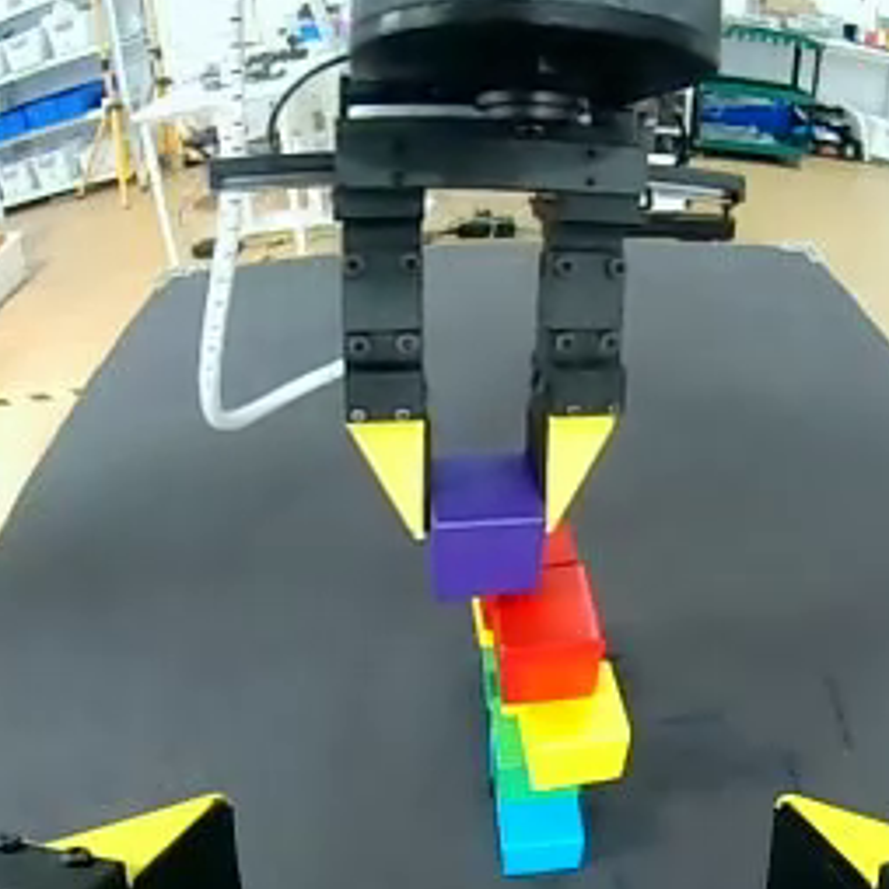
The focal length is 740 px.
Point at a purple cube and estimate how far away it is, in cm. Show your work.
Pixel: (488, 512)
Edges: (486, 456), (486, 593)
Span in the image = 593 - 456 = 137 px
Actual span ≈ 3.9 cm
Distance from the camera = focal length · actual span / span in the image = 740 · 3.9 / 137 = 21.1 cm
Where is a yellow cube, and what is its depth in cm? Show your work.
Pixel: (572, 740)
Edges: (523, 747), (623, 716)
Span in the image = √((623 - 523)² + (747 - 716)²) = 105 px
Actual span ≈ 3.2 cm
Distance from the camera = focal length · actual span / span in the image = 740 · 3.2 / 105 = 22.6 cm
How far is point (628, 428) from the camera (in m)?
0.476
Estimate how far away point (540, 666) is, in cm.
21.6
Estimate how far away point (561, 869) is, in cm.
27.0
